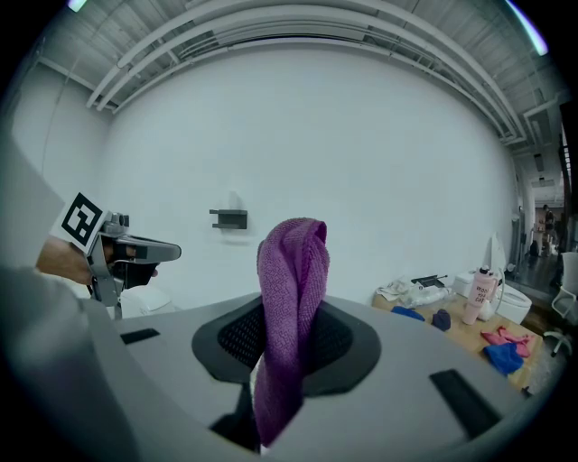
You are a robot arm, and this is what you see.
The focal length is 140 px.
**Question:** Checking: how far is the point at x=399, y=169 from the cloth @ x=292, y=298? Use a full sentence.
**Answer:** Between the point at x=399, y=169 and the cloth @ x=292, y=298, the distance is 88.4 centimetres.

**Question:** the point at x=371, y=264 vs the cloth @ x=292, y=298, which is further away
Use a full sentence.
**Answer:** Between the point at x=371, y=264 and the cloth @ x=292, y=298, the more distant from the lens is the point at x=371, y=264.

**Question:** I'm checking: the point at x=380, y=198 further than 110 centimetres from the camera?
**Answer:** no

**Question:** how far away is the point at x=360, y=197 from the camera in this shot
Use a full sentence.
**Answer:** The point at x=360, y=197 is at a depth of 62.5 centimetres.

**Question:** What's the z-distance of the point at x=399, y=169 from the camera? Use a full sentence.
**Answer:** The scene depth at the point at x=399, y=169 is 60.3 centimetres.

**Question:** I'm wondering how far the point at x=257, y=117 is from the point at x=360, y=197. Use a full sentence.
**Answer:** The distance of the point at x=360, y=197 from the point at x=257, y=117 is about 69.3 centimetres.

**Question:** Estimate the distance from the camera to the point at x=257, y=117. Use a full sentence.
**Answer:** From where the picture was taken, the point at x=257, y=117 is about 61.3 centimetres away.

